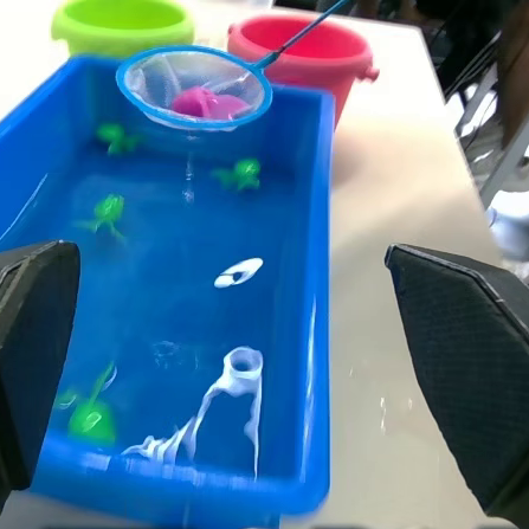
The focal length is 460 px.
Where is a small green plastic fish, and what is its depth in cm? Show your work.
Pixel: (243, 176)
Edges: (219, 178), (260, 172)
Apparent size = √((260 - 219)² + (178 - 172)²) = 41 px
True size ≈ 2.9 cm
Depth = focal length × true size / apparent size = 460 × 2.9 / 41 = 32.5 cm
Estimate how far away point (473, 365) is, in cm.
7.1
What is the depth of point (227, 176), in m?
0.325
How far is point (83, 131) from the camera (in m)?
0.334
